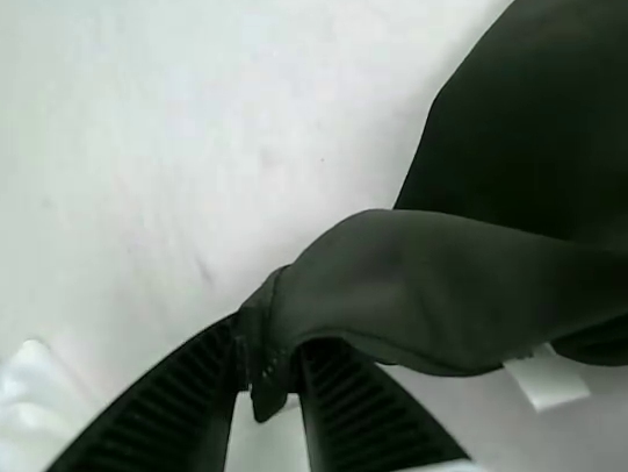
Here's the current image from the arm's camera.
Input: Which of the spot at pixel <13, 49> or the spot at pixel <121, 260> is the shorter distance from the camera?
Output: The spot at pixel <121, 260>.
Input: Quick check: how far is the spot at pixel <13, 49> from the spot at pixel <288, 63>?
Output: 16 cm.
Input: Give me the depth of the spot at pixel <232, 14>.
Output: 23 cm.
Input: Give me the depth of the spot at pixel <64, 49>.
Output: 26 cm.
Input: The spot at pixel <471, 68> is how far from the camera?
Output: 16 cm.
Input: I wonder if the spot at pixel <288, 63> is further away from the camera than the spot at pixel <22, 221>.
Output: No.
